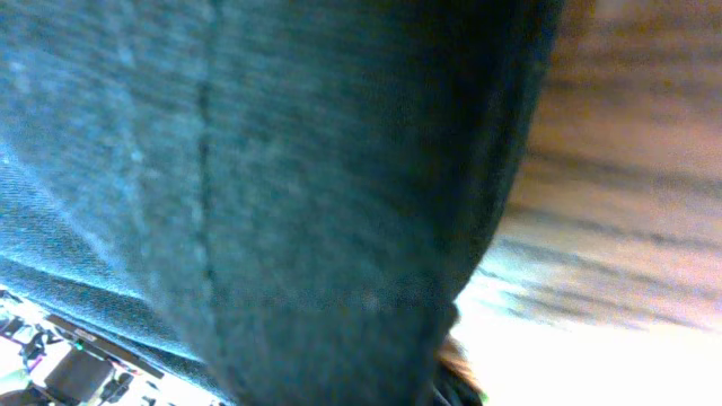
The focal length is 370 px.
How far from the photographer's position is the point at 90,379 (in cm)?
47.9
